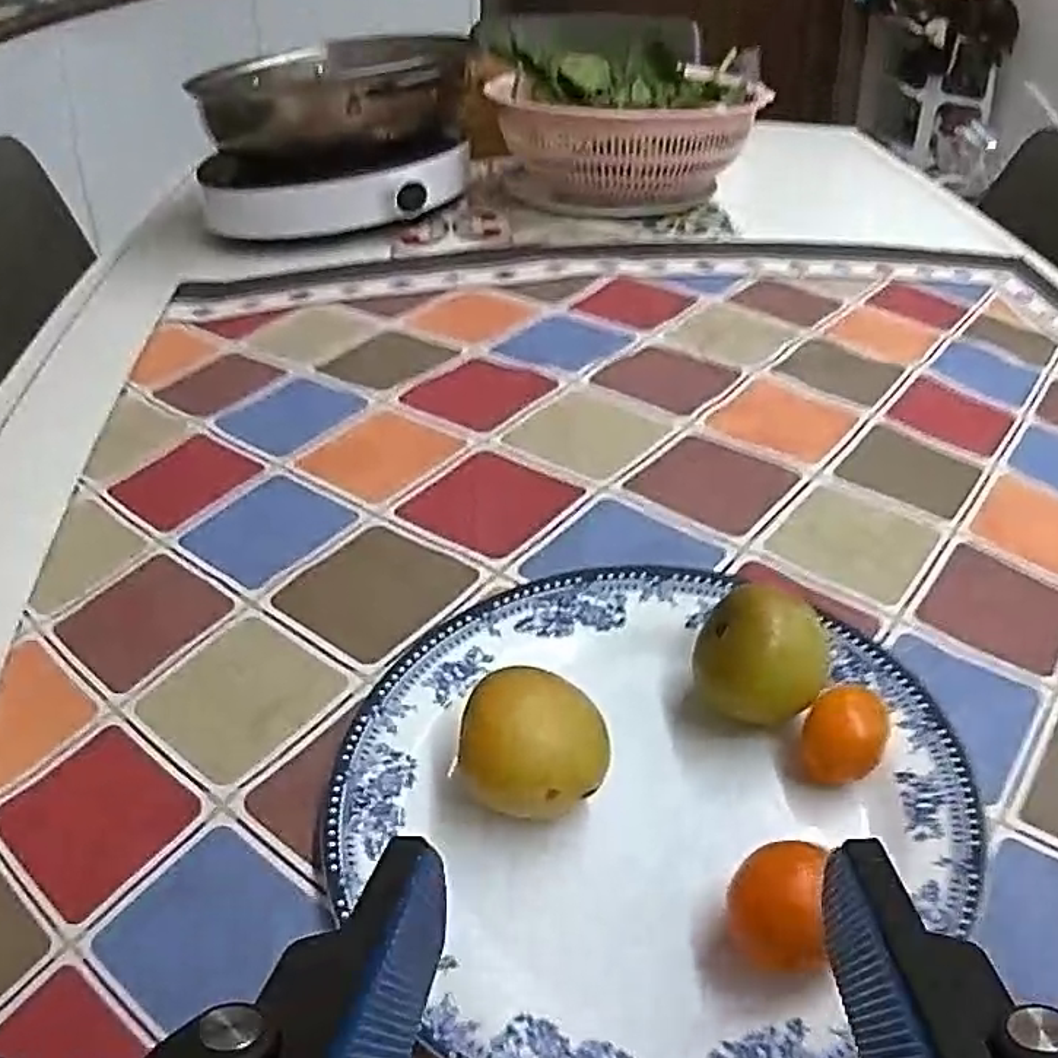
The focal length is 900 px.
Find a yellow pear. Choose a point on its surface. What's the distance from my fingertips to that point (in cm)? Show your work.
Where the fingertips would meet: pixel (632, 865), depth ≈ 13.1 cm
Yellow pear: pixel (533, 740), depth ≈ 26.7 cm
Forward = object depth - fingertip depth = 26.7 - 13.1 = 13.6 cm
Right of the fingertips ≈ -3.0 cm
Down from the fingertips ≈ -0.2 cm
Distance = sqrt(forward^2 + right^2 + down^2) = sqrt(13.6^2 + (-3.0)^2 + (-0.2)^2) = 13.9 cm
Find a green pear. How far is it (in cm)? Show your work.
Position in the image: (762, 653)
Edge pixels: (709, 714), (808, 605)
Apparent size = sqrt((808 - 709)^2 + (714 - 605)^2) = 147 px
Physical size ≈ 5.1 cm
Depth = focal length * physical size / apparent size = 900 * 5.1 / 147 = 31.2 cm
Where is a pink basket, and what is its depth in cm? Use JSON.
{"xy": [628, 134], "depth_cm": 61.9}
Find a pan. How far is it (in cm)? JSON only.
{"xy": [333, 102], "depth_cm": 57.8}
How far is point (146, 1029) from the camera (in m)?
0.228
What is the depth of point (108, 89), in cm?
136.1
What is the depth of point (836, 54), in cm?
194.0
